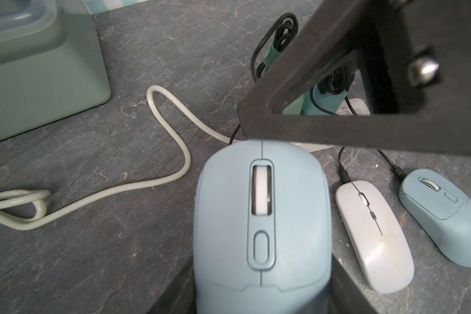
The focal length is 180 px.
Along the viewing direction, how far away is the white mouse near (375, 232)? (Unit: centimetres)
About 19 centimetres.

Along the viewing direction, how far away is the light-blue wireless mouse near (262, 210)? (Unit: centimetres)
About 7 centimetres.

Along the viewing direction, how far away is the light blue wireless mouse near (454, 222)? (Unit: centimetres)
About 19 centimetres.

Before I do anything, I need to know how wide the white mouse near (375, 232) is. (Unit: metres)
Looks like 0.06 metres.

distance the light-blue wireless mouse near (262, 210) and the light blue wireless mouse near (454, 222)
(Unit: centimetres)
About 24 centimetres apart.

